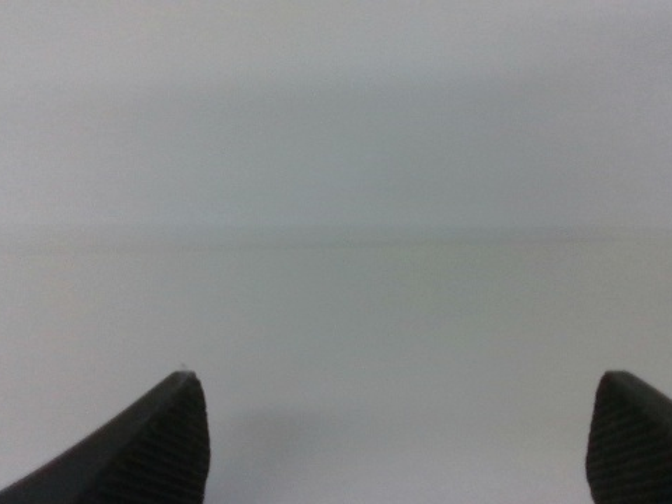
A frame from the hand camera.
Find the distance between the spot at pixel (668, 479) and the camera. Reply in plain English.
The distance between the lens and the spot at pixel (668, 479) is 9.0 centimetres.

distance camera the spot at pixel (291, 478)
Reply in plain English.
The spot at pixel (291, 478) has a depth from the camera of 47.1 centimetres.

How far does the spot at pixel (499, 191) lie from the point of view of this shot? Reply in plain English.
The range from the camera to the spot at pixel (499, 191) is 52.7 centimetres.

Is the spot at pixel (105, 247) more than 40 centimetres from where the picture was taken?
Yep

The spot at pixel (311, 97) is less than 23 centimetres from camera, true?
Nope

